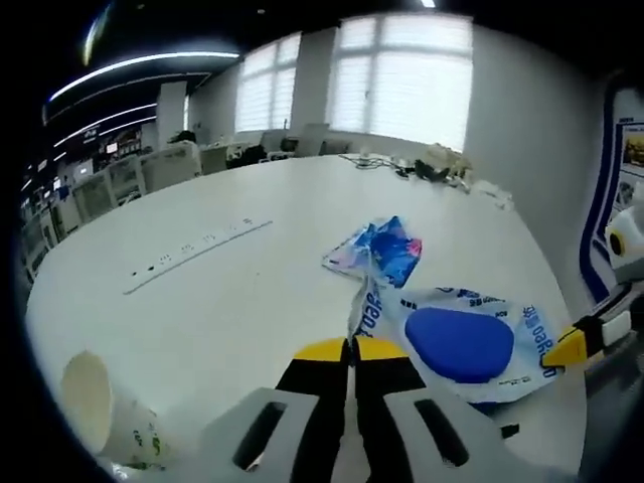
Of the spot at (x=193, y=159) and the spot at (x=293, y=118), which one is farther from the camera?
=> spot at (x=293, y=118)
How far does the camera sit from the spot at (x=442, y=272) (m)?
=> 0.29
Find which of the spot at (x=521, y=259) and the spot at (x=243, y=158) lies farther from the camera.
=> spot at (x=243, y=158)
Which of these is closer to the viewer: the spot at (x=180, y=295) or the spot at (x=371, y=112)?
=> spot at (x=180, y=295)
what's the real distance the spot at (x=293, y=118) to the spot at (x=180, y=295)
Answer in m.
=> 3.23
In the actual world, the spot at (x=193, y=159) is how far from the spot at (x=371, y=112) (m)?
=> 1.93
